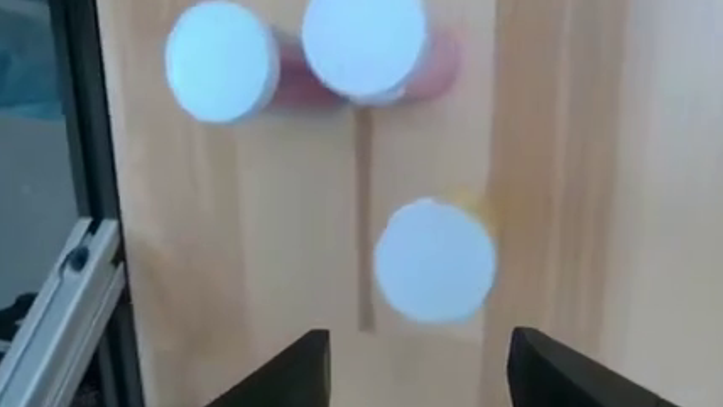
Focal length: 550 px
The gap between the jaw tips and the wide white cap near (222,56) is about 7.8 centimeters.
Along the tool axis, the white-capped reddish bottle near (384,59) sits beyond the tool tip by 2.2 centimeters.
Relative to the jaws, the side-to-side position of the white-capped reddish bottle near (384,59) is 0.7 centimeters left.
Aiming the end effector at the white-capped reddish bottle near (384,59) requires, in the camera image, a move up.
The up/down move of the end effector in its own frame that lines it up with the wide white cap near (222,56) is 5.6 centimeters up.
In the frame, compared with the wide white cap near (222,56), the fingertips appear lower.
